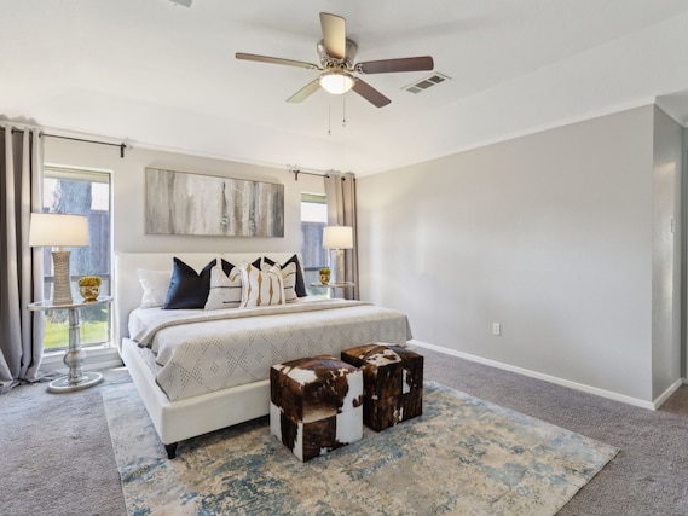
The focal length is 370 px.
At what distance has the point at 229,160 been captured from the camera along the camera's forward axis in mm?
4620

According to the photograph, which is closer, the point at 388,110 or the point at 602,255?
the point at 602,255

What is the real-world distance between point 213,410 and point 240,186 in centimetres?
301

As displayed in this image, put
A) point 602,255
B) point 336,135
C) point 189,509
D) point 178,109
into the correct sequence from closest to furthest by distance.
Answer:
point 189,509, point 602,255, point 178,109, point 336,135

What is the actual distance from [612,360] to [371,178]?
141 inches

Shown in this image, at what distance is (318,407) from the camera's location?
213 centimetres

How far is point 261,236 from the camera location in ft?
15.8

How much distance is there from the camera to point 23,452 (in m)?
2.30

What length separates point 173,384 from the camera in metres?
2.17

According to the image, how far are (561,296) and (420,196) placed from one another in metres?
2.00

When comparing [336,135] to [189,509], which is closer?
[189,509]

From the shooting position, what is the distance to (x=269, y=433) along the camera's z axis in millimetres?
2457

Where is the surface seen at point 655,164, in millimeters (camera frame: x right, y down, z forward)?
(2388, -712, 2724)

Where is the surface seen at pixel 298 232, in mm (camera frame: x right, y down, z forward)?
(-628, -352, 5163)

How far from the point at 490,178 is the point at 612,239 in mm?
1285

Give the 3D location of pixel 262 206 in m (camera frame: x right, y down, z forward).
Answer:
(-1.03, -0.67, 4.81)

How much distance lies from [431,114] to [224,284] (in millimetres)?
2724

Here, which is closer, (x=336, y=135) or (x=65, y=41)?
(x=65, y=41)

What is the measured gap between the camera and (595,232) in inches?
118

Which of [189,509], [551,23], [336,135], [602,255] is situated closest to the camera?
[189,509]

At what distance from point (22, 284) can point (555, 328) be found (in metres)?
4.78

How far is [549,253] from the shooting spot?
3.31m

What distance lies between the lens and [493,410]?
2748 millimetres
